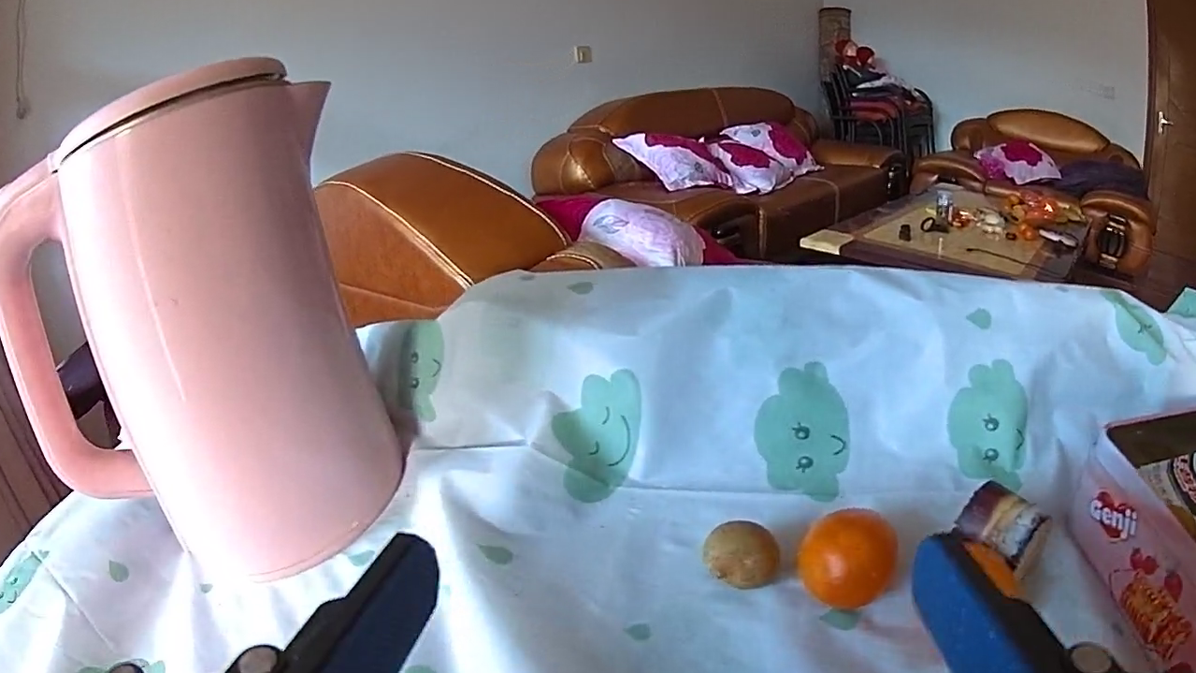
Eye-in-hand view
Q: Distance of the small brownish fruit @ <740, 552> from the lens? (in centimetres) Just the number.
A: 19.2
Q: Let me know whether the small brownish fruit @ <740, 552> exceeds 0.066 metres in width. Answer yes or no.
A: No
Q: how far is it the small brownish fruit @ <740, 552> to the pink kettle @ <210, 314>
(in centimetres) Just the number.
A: 22.2
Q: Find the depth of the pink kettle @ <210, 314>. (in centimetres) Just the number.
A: 16.9
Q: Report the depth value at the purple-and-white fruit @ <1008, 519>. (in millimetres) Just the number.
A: 175
